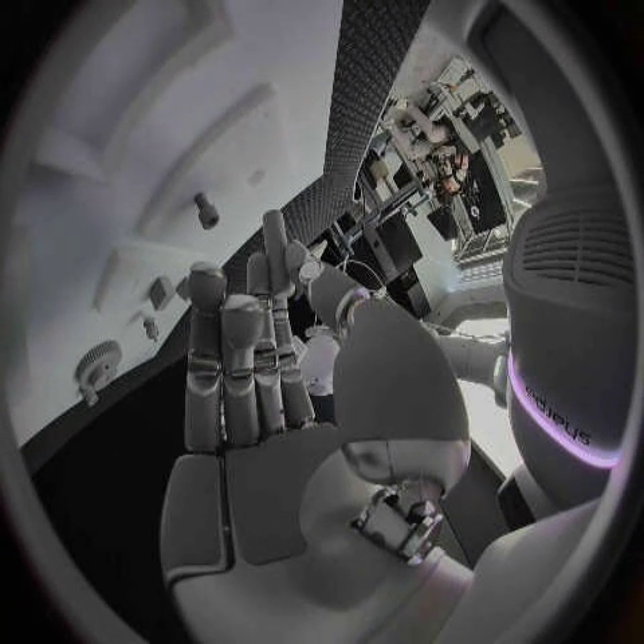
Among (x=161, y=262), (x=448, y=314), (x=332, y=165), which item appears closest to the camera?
(x=161, y=262)

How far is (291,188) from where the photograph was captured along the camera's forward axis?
0.633ft

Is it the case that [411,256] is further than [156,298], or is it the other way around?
[411,256]

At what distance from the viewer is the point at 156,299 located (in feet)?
0.412

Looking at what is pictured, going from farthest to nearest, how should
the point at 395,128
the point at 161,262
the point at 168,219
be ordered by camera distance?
the point at 395,128 > the point at 161,262 > the point at 168,219

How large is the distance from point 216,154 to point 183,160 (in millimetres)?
22

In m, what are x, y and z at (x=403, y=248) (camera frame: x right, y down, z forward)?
(0.546, -0.365, 1.035)

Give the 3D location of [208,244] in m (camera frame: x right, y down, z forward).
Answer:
(-0.110, -0.062, 0.157)

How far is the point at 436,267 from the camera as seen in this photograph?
261.6 centimetres

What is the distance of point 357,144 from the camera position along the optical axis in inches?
8.20

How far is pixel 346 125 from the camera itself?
0.154m

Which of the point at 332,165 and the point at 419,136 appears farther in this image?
the point at 419,136

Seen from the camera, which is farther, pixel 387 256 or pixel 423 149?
pixel 423 149

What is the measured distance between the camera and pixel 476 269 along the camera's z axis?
88.50 inches

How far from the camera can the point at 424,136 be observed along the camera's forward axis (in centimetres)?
136.9

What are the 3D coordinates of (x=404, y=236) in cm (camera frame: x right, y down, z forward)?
(55.1, -42.4, 101.5)

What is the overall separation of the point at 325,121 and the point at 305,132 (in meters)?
0.023

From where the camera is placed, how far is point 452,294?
263.3cm

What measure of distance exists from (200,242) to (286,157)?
10.1 centimetres

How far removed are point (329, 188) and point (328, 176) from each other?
4.7 centimetres

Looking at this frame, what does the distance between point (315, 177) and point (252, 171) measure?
4.70 inches

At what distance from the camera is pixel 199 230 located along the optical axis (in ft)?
0.421

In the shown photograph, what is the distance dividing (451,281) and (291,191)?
11.253 feet
